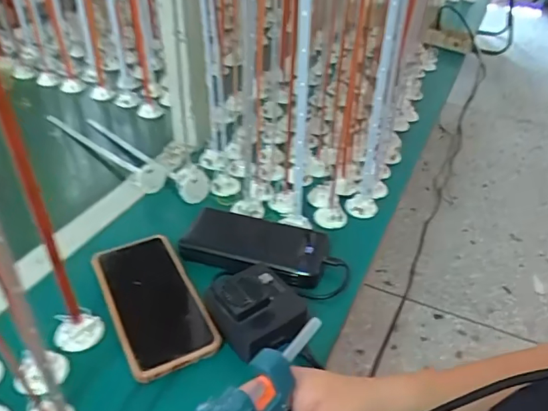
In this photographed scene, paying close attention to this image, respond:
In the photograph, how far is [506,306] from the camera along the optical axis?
140.5cm

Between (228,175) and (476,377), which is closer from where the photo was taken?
(476,377)

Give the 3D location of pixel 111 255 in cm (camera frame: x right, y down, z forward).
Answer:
(-16.9, 5.2, 51.7)

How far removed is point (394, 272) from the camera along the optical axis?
5.002 ft

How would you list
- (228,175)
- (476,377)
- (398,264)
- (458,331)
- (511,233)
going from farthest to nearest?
(511,233), (398,264), (458,331), (228,175), (476,377)

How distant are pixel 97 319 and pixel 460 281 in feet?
4.174

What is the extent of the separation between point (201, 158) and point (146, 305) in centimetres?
26.2

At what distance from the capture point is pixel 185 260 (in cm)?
53.3

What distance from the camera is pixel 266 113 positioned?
2.605ft

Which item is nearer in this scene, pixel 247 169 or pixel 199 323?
pixel 199 323

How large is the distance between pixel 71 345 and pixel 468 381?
0.342m

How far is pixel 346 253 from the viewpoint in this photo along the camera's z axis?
544mm

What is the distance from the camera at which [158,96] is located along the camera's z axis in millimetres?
840

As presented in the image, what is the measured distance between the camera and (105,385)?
421mm

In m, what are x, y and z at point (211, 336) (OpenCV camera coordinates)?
(-0.056, 0.118, 0.441)

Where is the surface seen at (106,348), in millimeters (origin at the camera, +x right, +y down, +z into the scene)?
(-151, 129, 448)

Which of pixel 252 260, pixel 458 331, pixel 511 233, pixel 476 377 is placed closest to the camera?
pixel 476 377

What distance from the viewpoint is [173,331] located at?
453mm

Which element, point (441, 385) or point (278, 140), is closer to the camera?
point (441, 385)

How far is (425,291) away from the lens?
1.472 metres

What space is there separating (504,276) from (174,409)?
54.80 inches

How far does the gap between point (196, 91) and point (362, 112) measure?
0.277m

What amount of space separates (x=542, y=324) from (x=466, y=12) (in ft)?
3.055
